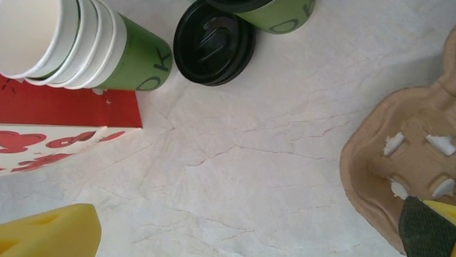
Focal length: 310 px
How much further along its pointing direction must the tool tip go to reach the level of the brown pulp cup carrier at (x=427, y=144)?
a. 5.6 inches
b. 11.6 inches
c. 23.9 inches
a
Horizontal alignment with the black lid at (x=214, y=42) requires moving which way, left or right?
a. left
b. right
a
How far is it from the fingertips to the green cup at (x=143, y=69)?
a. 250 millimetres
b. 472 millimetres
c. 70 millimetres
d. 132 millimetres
a
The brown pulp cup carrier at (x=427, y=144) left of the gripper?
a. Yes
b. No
b
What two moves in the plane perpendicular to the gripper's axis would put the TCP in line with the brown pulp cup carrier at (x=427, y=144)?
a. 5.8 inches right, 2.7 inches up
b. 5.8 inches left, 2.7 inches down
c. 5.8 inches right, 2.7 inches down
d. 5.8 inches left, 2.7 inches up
c
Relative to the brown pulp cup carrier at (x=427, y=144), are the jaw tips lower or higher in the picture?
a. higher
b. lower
b
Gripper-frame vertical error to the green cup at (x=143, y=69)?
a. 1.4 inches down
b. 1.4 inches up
a
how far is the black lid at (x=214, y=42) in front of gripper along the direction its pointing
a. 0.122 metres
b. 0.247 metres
b
